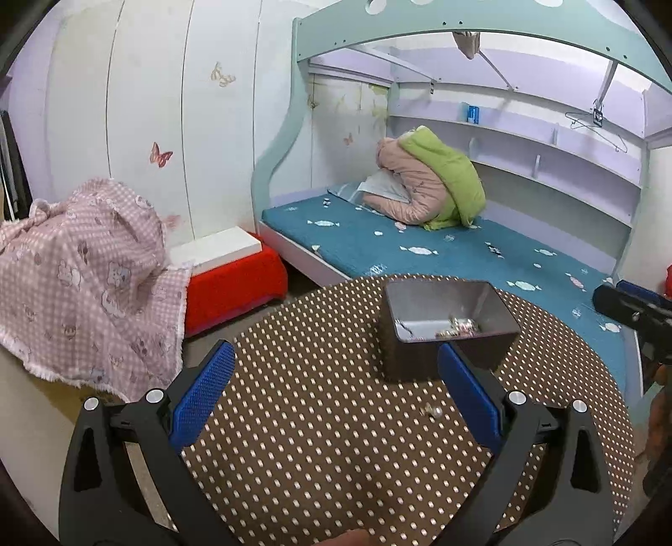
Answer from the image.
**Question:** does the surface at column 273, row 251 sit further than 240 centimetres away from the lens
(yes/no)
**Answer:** no

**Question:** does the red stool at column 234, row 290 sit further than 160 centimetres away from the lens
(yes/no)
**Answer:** no

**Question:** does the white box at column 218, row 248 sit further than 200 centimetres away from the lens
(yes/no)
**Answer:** no

